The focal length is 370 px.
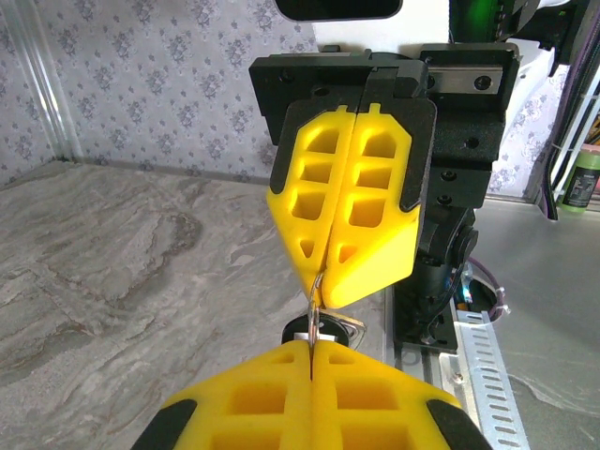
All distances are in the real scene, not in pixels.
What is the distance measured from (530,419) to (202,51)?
74.1cm

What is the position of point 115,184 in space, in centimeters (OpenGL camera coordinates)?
(-36.4, 8.0, -70.5)

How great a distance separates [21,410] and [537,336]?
0.548 meters

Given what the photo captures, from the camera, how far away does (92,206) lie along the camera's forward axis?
0.636m

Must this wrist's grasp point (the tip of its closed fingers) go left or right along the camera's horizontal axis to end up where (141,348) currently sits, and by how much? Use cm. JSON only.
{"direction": "left", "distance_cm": 17.9}

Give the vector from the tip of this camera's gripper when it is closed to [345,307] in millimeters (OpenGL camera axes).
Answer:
(50, -67, -368)

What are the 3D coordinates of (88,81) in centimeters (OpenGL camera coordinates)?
(-45.3, 30.3, -76.2)

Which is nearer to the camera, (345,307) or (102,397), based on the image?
(102,397)

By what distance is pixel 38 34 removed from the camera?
71.9 cm

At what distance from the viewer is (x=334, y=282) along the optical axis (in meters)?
0.108

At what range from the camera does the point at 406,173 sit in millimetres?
114

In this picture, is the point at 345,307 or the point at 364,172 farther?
the point at 345,307

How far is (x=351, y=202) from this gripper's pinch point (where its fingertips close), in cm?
5.0

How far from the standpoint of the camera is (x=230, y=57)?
27.06 inches

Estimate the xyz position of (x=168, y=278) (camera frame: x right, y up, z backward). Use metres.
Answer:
(-0.182, -0.071, -0.491)

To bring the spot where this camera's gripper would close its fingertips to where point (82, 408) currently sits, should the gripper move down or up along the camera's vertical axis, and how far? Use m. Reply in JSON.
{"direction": "down", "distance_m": 0.136}

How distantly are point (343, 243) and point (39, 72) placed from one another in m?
0.902

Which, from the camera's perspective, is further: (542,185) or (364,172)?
(542,185)

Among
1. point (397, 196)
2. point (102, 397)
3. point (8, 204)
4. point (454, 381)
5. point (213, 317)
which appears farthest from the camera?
point (8, 204)

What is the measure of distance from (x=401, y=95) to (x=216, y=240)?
1.568ft

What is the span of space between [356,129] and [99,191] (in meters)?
0.688

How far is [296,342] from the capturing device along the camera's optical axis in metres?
0.087

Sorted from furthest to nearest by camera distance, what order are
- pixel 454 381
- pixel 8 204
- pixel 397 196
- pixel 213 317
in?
pixel 8 204, pixel 213 317, pixel 454 381, pixel 397 196

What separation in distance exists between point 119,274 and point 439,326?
0.416 m

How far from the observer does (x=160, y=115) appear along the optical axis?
2.548ft

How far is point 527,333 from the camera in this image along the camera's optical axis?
435 mm

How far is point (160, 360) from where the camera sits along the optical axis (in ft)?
1.267
